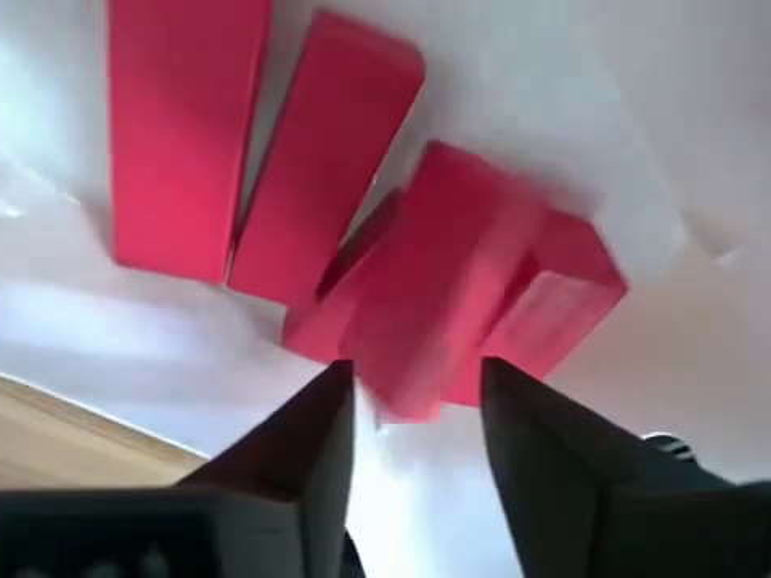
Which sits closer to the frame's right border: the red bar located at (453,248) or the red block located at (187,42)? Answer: the red bar
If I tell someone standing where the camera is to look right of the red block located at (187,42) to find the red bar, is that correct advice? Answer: yes
